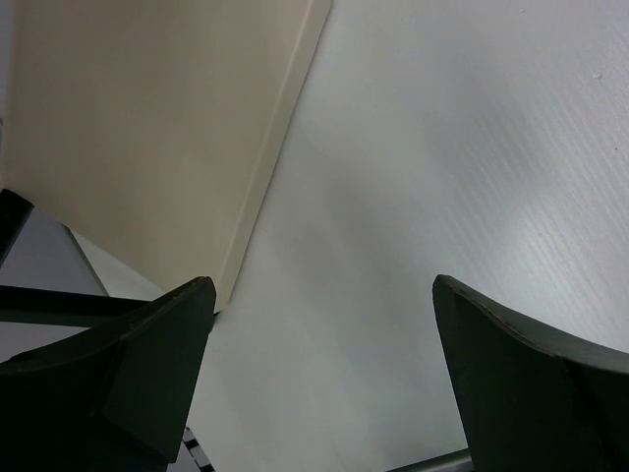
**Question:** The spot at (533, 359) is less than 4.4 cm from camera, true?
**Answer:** No

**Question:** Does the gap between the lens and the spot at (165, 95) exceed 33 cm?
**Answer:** No

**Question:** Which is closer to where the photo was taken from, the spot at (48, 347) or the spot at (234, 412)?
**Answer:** spot at (48, 347)

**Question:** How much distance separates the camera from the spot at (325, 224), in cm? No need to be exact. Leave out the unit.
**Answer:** 26

